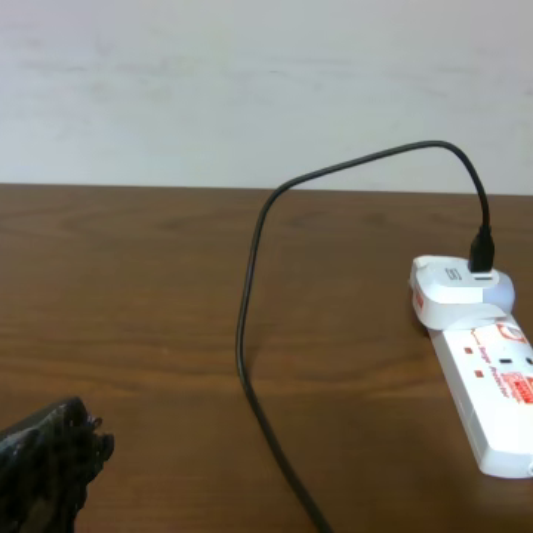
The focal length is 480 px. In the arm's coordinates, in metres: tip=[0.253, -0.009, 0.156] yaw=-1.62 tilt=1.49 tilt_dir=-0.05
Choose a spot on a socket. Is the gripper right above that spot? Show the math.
Socket: pixel (499, 393)
Spot straight below the gripper: below the image
Error right in the image ~ 0.110 m
Error up in the image ~ 0.155 m
Image right, in the arm's axes = (cos(yaw), sin(yaw)) = (cos(-1.62), sin(-1.62)) = (-0.049, -0.999)
Image up, in the arm's axes = (-sin(yaw), cos(yaw)) = (0.999, -0.049)
Move = error right * image right + error up * image up = 0.110 * (-0.049, -0.999) + 0.155 * (0.999, -0.049) = (0.149, -0.117) m
Target = tip + move = (0.253, -0.009) + (0.149, -0.117) = (0.402, -0.126) m
Length of the move = sqrt(0.149**2 + (-0.117)**2) = 0.189 m
Lined up (within 0.02 m)? 0.189 >= 0.02, so no
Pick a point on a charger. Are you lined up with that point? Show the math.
Charger: pixel (243, 320)
Spot straight below the gripper: below the image
Error right in the image ~ -0.063 m
Error up in the image ~ 0.241 m
Image right, in the arm's axes = (cos(yaw), sin(yaw)) = (cos(-1.62), sin(-1.62)) = (-0.049, -0.999)
Image up, in the arm's axes = (-sin(yaw), cos(yaw)) = (0.999, -0.049)
Move = error right * image right + error up * image up = -0.063 * (-0.049, -0.999) + 0.241 * (0.999, -0.049) = (0.244, 0.051) m
Target = tip + move = (0.253, -0.009) + (0.244, 0.051) = (0.497, 0.042) m
Length of the move = sqrt(0.244**2 + 0.051**2) = 0.249 m
Lined up (within 0.02 m)? 0.249 >= 0.02, so no
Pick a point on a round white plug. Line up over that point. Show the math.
Round white plug: pixel (461, 289)
Spot straight below the gripper: below the image
Error right in the image ~ 0.096 m
Error up in the image ~ 0.222 m
Image right, in the arm's axes = (cos(yaw), sin(yaw)) = (cos(-1.62), sin(-1.62)) = (-0.049, -0.999)
Image up, in the arm's axes = (-sin(yaw), cos(yaw)) = (0.999, -0.049)
Move = error right * image right + error up * image up = 0.096 * (-0.049, -0.999) + 0.222 * (0.999, -0.049) = (0.217, -0.107) m
Target = tip + move = (0.253, -0.009) + (0.217, -0.107) = (0.470, -0.116) m
Length of the move = sqrt(0.217**2 + (-0.107)**2) = 0.242 m
Lined up before the move (within 0.02 m)? 0.242 >= 0.02, so no
